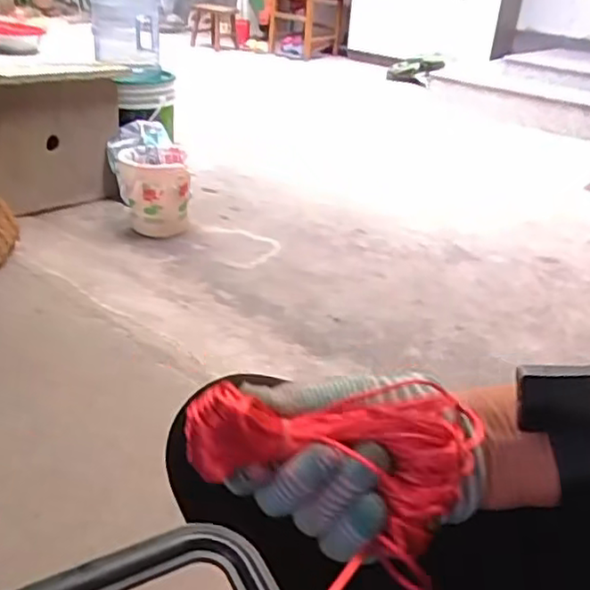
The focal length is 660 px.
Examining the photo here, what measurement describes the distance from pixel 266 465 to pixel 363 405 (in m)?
0.06

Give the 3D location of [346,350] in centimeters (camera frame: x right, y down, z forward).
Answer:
(11.6, 12.7, 149.6)

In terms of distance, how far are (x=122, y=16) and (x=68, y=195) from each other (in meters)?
0.67

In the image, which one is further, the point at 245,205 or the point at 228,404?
the point at 245,205

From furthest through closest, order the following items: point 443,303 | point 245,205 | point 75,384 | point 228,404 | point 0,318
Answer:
point 245,205, point 443,303, point 0,318, point 75,384, point 228,404

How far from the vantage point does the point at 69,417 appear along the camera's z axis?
1231 mm

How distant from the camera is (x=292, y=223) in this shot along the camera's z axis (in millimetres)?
2245

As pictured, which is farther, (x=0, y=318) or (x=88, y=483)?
(x=0, y=318)

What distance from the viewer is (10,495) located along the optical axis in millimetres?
1021

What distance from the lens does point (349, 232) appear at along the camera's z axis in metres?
2.17

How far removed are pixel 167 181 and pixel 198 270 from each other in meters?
0.31

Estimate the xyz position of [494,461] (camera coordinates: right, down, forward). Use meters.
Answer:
(0.106, 0.089, 0.354)

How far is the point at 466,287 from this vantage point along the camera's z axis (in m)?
1.91

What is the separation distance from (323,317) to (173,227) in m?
0.64

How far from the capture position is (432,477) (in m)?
0.32

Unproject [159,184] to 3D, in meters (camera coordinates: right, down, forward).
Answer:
(-0.415, -0.335, 2.005)

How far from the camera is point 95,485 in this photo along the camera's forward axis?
3.598 ft

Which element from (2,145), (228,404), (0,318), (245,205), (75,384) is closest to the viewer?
(228,404)

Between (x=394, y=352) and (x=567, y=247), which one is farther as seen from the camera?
(x=567, y=247)

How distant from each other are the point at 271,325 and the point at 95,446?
0.59 meters

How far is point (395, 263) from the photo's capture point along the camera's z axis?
2.05 meters

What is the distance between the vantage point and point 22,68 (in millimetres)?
2472

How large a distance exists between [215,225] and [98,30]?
3.011ft
